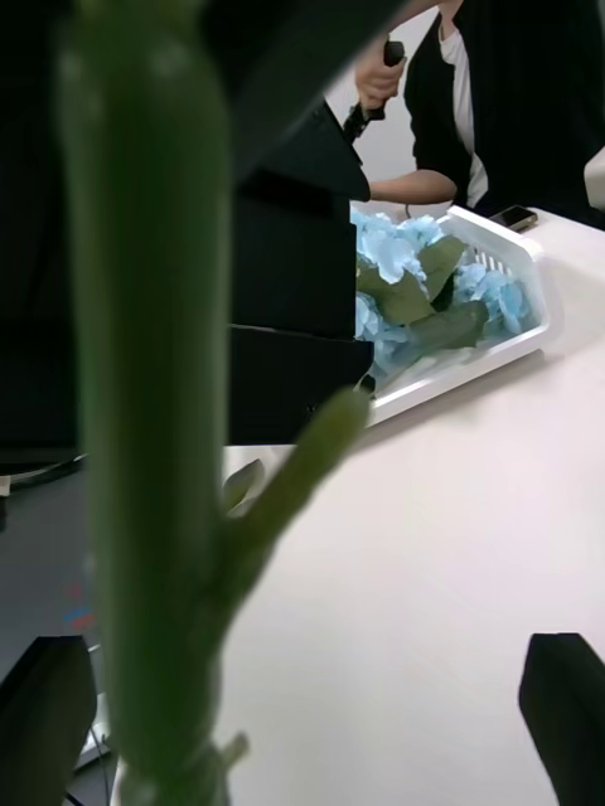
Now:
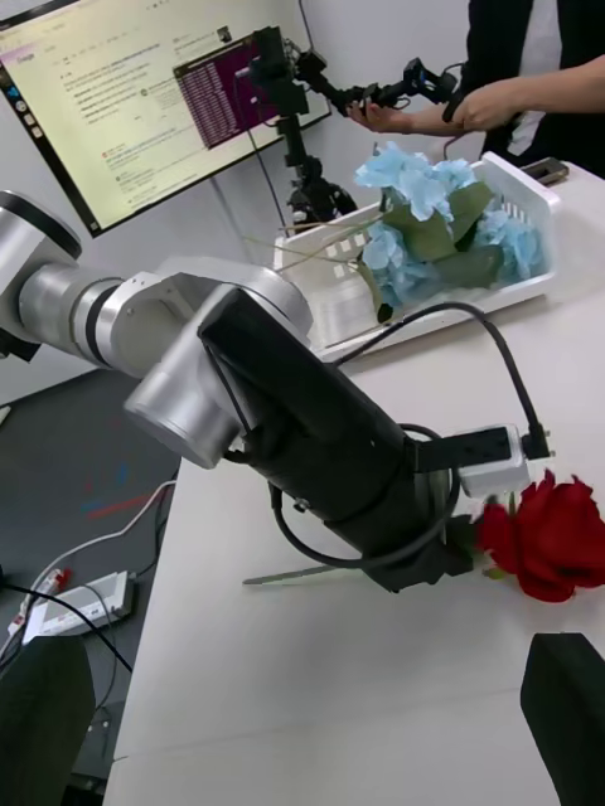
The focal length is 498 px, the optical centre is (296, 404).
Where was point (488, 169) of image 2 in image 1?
[455, 223]
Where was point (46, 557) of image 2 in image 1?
hidden
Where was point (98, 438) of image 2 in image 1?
[84, 536]
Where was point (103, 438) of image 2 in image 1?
[89, 535]
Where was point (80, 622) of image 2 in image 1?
hidden
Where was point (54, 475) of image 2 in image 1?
[38, 581]
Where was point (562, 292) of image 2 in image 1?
[559, 344]
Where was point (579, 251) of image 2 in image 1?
[567, 296]
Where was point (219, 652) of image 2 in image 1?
out of view
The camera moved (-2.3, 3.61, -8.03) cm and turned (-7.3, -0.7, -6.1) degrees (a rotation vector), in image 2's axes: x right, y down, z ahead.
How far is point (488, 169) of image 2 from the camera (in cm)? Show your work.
In image 1: (455, 223)
Lens distortion: small
With the camera's turn undone = (455, 223) rotated by (7.3, 0.7, 6.1) degrees = (494, 166)
Shift in x = 494 − 488 = 6 px, too small to triangulate
Depth ≈ 74.4 cm
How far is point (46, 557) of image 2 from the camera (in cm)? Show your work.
In image 1: hidden, so can't triangulate
Depth ≈ 178.2 cm
